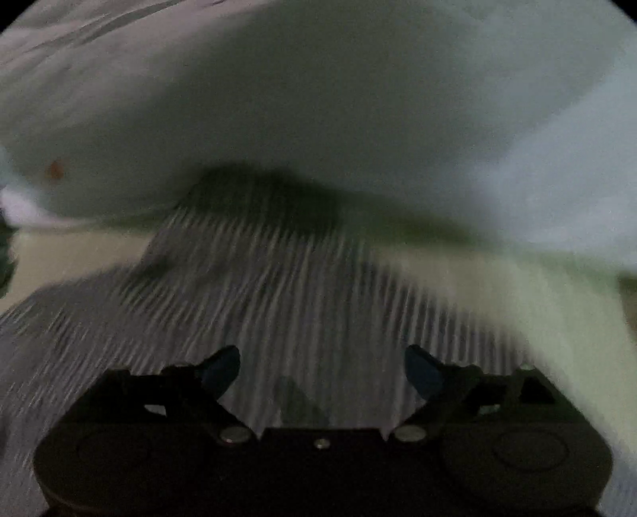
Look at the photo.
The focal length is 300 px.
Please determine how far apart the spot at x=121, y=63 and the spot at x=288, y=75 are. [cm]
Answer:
12.4 centimetres
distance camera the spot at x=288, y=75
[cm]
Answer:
15.4 centimetres
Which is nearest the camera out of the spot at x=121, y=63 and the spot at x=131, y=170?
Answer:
The spot at x=121, y=63
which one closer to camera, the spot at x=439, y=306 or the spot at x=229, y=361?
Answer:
The spot at x=229, y=361
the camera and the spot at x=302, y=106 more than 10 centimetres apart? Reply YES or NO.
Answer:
YES
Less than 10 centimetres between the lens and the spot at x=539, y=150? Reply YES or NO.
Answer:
NO
